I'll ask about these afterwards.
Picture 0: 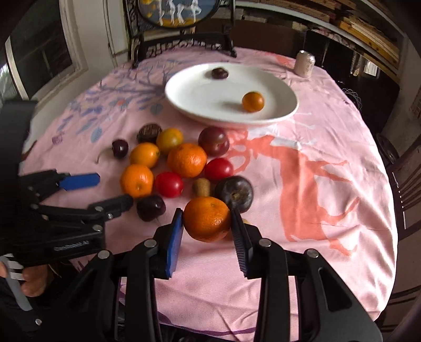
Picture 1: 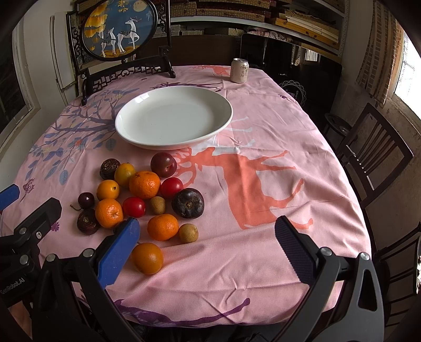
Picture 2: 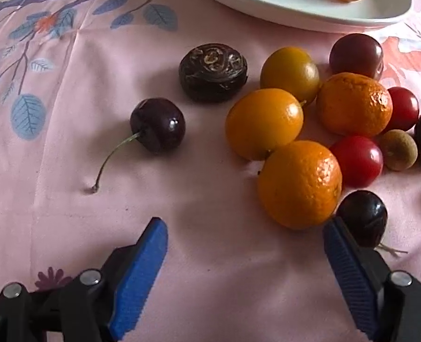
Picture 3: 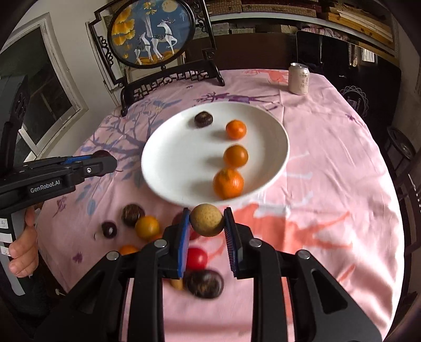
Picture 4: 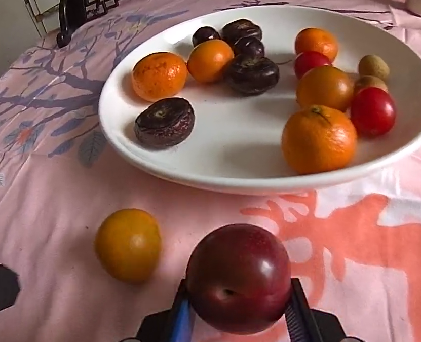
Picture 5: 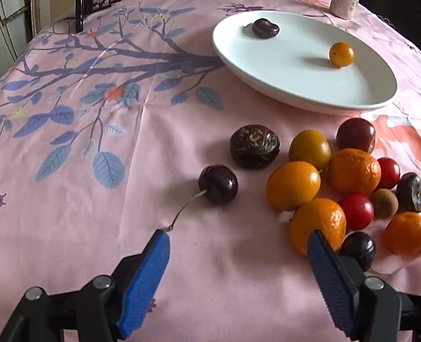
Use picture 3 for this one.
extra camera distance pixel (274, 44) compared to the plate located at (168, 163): 48.1cm.
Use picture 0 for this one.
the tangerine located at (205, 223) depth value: 10.7cm.
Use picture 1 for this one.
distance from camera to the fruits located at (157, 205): 19.6cm.
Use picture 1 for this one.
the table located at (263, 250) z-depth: 17.5cm.
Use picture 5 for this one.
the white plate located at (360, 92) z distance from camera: 27.2cm.
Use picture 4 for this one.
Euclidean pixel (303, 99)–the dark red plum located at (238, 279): 14.1cm.
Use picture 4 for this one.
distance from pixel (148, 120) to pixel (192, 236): 8.1cm.
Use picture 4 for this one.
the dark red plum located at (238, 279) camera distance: 9.3cm.
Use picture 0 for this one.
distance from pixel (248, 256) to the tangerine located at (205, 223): 4.4cm.
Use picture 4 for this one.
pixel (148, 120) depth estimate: 19.9cm.
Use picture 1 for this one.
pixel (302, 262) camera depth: 6.4cm.
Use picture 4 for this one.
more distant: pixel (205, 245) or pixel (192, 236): Pixel (192, 236).
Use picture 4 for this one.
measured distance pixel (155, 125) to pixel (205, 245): 11.0cm.
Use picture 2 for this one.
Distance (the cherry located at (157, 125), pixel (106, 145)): 3.8cm.
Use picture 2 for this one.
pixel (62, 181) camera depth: 14.5cm.
